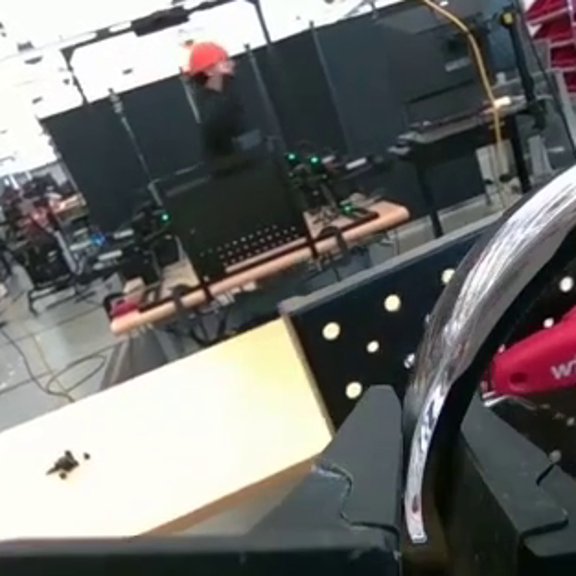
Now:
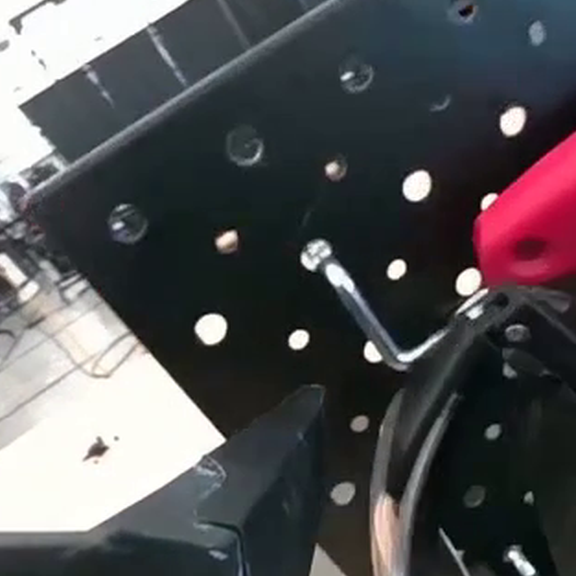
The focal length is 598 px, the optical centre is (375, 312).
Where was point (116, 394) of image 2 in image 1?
[86, 416]
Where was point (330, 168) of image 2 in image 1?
[427, 318]
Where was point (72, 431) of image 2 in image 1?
[37, 443]
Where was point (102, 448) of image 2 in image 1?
[70, 463]
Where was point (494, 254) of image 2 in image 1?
[501, 377]
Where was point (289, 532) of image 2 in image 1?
on the gripper
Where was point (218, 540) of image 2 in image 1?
on the gripper
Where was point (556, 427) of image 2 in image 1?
on the gripper
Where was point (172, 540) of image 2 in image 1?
on the gripper
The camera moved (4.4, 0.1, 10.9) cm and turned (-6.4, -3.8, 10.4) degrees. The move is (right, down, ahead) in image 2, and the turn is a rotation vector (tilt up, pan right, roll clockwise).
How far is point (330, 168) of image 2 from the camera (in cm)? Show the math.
Same point in image 1: (427, 318)
Lens distortion: small
Corrected for the turn = (427, 318) rotated by (6.4, 3.8, -10.4) degrees = (462, 238)
Disparity in x = 462 − 330 = 132 px
Pixels from centre = 462 − 375 = 87 px
Depth = (focal length × move right − pixels from centre × move ahead) ÷ disparity = (598 × 4.4 − 87 × 10.9) ÷ 132 = (2631.2 − 948.3) ÷ 132 = 1682.9 ÷ 132 = 12.7 cm
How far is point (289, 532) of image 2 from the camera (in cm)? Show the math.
Same point in image 1: it moves with the camera, so can't triangulate
Estimated depth ≈ 7.8 cm
